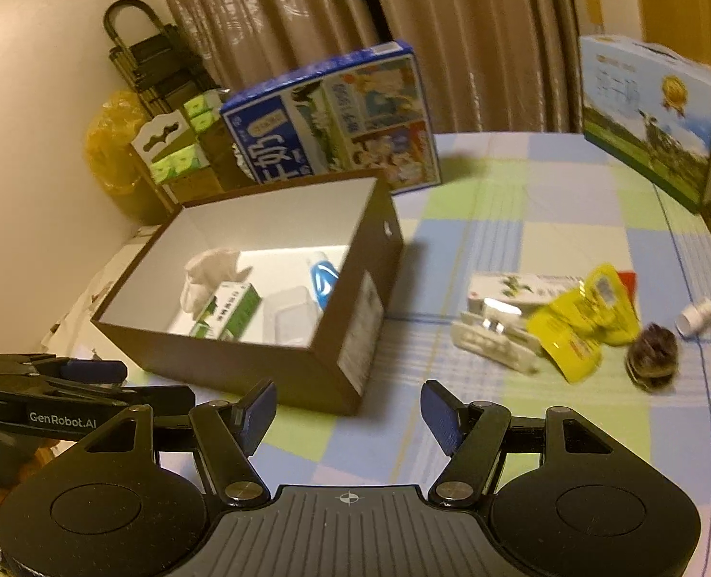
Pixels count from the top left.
Along the camera's viewing axis, point (489,449) is 2.7 inches out.
From point (534,425) to point (94,68) it is 81.2 inches.
Seen from the camera, point (505,121) lies at a depth of 55.1 inches.
